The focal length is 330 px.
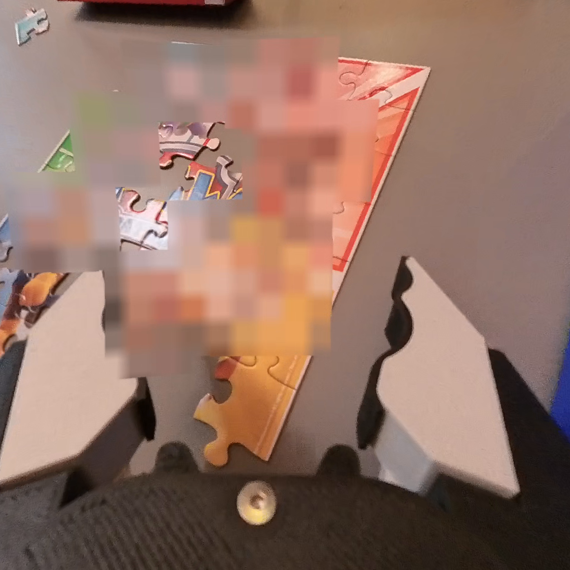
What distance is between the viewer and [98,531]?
0.046 m

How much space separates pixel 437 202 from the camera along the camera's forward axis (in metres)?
0.169

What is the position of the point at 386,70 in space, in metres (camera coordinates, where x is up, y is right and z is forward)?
(0.131, 0.061, 0.203)

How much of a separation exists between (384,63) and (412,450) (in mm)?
222

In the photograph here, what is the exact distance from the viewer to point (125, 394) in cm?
6.8

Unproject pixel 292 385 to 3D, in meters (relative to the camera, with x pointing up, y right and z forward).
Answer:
(-0.045, 0.003, 0.151)

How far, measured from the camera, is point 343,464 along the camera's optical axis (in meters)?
0.060

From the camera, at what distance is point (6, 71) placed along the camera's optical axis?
280 millimetres

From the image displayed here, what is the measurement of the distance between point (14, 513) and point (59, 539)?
0.48 inches

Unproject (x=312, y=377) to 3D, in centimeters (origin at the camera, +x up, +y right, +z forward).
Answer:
(-4.1, 1.1, 15.1)

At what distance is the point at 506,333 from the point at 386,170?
96mm

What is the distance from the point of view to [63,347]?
0.077 metres

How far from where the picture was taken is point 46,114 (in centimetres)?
24.8

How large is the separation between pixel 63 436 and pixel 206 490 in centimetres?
3.1

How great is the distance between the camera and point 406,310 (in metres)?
0.099

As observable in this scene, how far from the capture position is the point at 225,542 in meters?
0.046
